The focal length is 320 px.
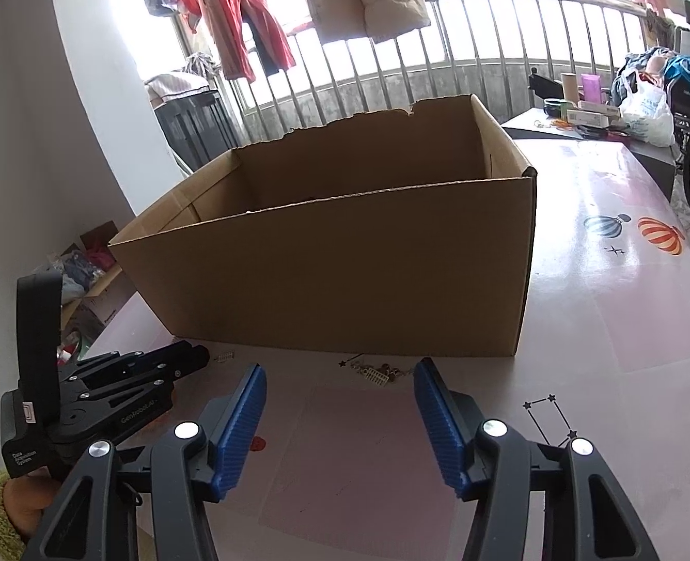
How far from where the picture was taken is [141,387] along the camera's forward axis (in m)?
0.15

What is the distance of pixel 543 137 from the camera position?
27.04 inches

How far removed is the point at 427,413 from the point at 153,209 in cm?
28.8

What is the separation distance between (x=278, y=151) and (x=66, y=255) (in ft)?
3.71

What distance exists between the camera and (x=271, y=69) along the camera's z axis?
151.0cm

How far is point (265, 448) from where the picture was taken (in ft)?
0.55

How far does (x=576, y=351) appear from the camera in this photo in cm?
15.2

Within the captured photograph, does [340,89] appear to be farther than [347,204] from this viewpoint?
Yes

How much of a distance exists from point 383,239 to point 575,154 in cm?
43.3

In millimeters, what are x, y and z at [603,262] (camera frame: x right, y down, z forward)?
(211, -17, 196)

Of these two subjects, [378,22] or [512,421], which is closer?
[512,421]

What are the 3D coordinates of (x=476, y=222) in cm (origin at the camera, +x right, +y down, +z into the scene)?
(5.2, -2.3, 11.7)

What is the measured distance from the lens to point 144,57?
138.7 centimetres

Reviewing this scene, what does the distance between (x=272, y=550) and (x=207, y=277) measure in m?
0.17

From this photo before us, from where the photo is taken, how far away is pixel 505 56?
129.9cm

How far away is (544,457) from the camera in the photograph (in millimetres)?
64

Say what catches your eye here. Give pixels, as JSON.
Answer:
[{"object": "table", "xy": [626, 311]}]

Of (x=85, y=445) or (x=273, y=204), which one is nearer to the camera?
(x=85, y=445)
